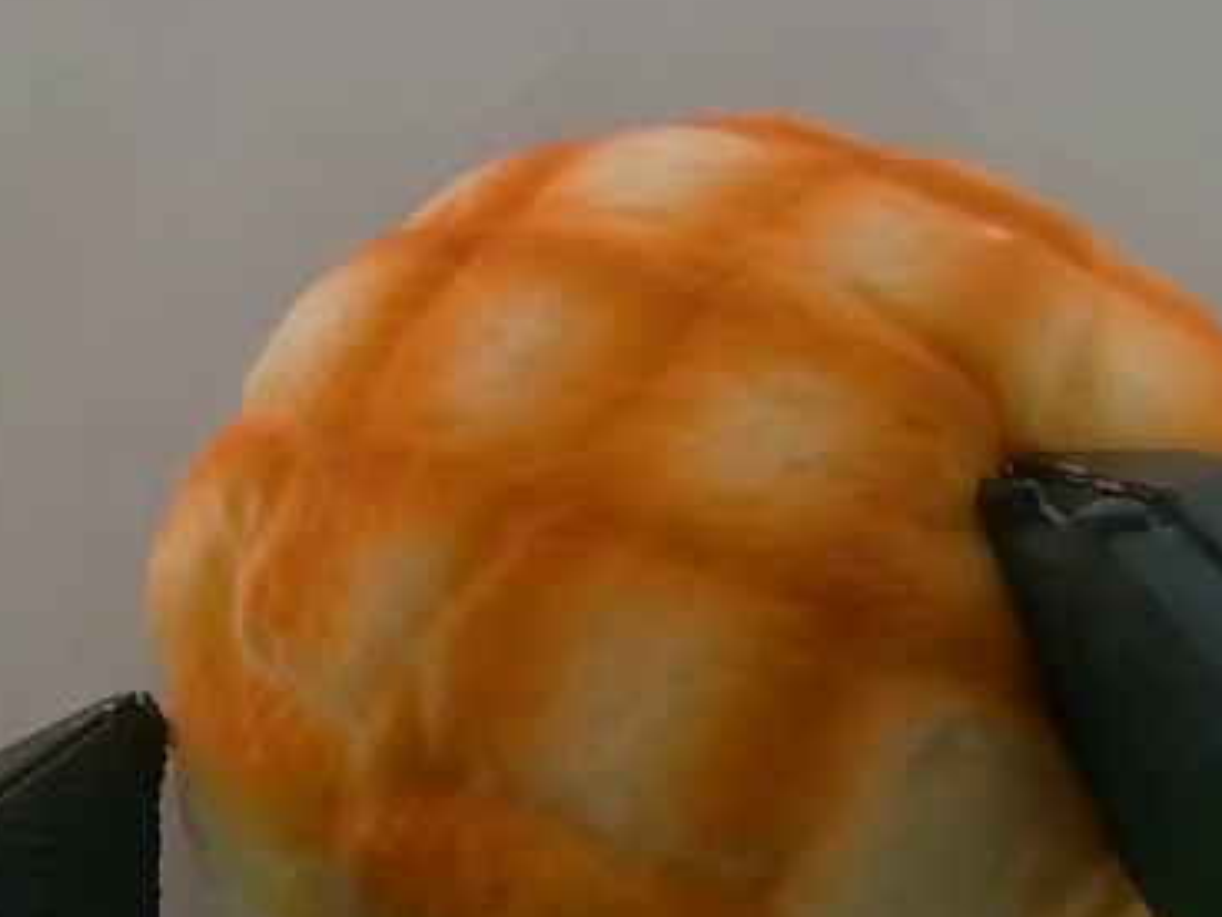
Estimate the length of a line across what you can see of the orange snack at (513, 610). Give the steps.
Real size ≈ 6.3 cm
Opposite edges: (155, 553), (1041, 695)
Size in the image = √((1041 − 155)² + (695 − 553)²) = 897 px
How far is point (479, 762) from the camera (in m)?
0.077
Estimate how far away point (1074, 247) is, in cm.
9.5
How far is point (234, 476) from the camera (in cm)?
9.6
